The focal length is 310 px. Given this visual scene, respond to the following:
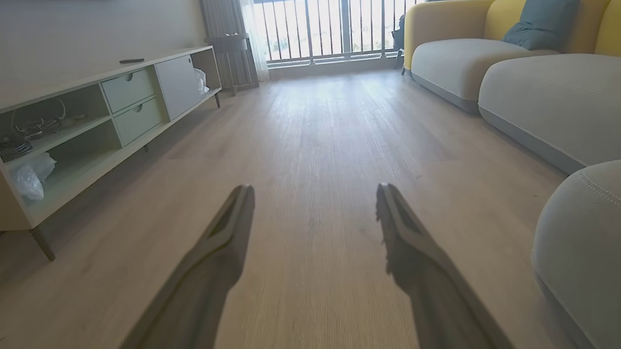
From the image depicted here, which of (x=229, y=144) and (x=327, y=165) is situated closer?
(x=327, y=165)

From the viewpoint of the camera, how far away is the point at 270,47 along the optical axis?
337.5 centimetres

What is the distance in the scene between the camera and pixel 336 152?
1502 millimetres

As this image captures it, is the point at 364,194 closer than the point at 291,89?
Yes

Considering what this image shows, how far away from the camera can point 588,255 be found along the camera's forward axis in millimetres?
477

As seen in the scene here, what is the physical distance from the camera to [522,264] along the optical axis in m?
0.778

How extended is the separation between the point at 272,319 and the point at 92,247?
2.321ft

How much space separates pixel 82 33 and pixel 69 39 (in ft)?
0.358

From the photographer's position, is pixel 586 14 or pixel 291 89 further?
pixel 291 89

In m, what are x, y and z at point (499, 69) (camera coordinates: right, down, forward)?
(0.864, -0.481, 1.359)

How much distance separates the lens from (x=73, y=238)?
3.660 ft

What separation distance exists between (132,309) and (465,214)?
3.204 ft

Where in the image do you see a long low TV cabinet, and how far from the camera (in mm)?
[65,126], 1143 mm

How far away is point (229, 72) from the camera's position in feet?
9.547

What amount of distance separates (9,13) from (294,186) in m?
1.311

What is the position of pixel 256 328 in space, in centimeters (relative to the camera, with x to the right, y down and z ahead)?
(-12.1, 34.3, 72.5)

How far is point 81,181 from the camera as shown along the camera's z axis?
109.7 centimetres

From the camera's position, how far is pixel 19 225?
0.903 m
